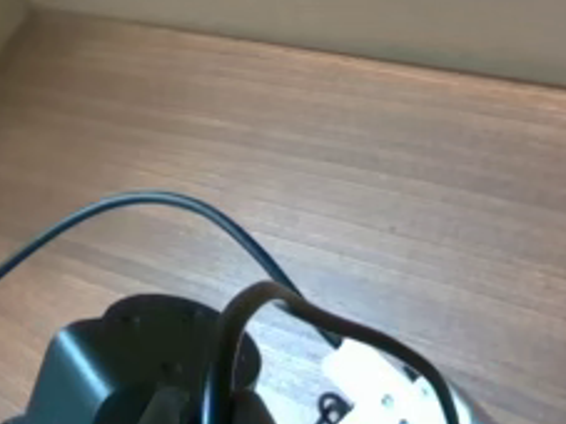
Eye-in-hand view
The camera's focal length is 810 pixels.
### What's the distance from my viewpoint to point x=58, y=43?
About 89.1 cm

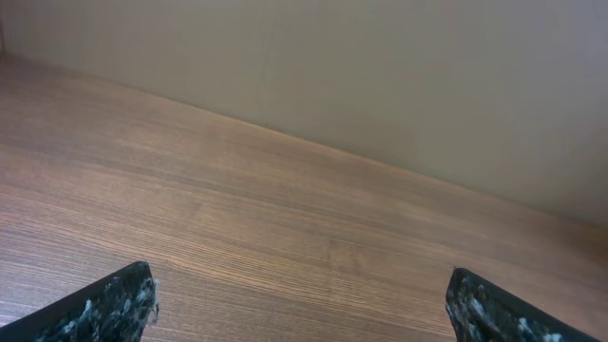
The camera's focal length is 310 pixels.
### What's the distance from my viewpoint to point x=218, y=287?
About 28.3 cm

